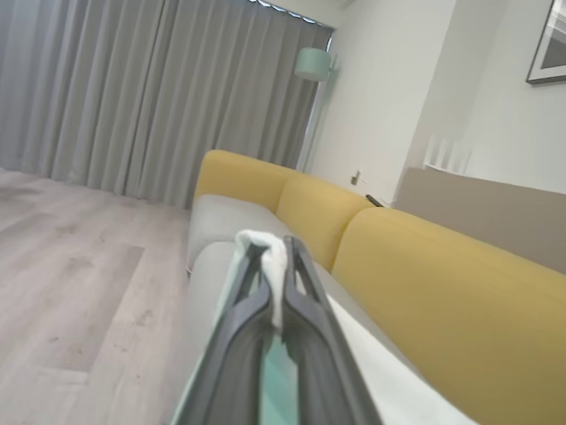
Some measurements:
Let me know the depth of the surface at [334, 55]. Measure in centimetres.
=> About 334.4 cm.
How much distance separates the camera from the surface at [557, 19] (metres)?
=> About 1.478 m.
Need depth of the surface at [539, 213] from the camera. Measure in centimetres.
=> About 112.8 cm.
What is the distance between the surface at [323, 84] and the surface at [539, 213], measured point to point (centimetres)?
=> About 269.2 cm.
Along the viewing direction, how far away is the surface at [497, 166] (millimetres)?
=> About 1643 mm.
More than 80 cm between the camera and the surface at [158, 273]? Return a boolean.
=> True
